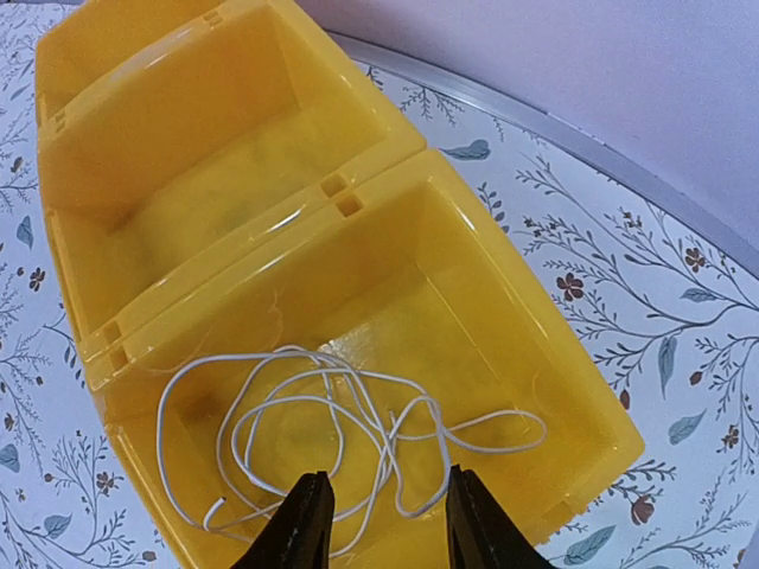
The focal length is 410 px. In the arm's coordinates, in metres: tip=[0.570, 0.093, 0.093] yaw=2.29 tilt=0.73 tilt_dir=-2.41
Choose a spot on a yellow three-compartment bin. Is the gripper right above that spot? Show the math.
Yellow three-compartment bin: at (243, 200)
Spot straight below the gripper: (389, 449)
Error right in the picture ≈ -0.074 m
Error up in the picture ≈ 0.126 m
Picture right, in the arm's axes = (cos(yaw), sin(yaw)) = (cos(2.29), sin(2.29)) = (-0.659, 0.752)
Picture up, in the arm's axes = (-sin(yaw), cos(yaw)) = (-0.752, -0.659)
Move = error right * picture right + error up * picture up = -0.074 * (-0.659, 0.752) + 0.126 * (-0.752, -0.659) = (-0.046, -0.139) m
Goal = tip + move = (0.570, 0.093) + (-0.046, -0.139) = (0.524, -0.046) m
Distance to move = sqrt((-0.046)^2 + (-0.139)^2) = 0.146 m
Lined up (within 0.02 m)? 0.146 >= 0.02, so no
